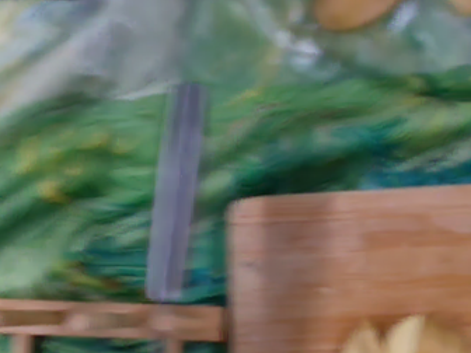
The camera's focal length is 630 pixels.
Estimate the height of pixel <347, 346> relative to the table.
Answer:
About 0.6 in.
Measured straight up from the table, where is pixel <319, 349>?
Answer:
About 0.7 in.
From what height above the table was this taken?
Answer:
About 15.7 in.
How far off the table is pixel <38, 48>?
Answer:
About 0.0 in.
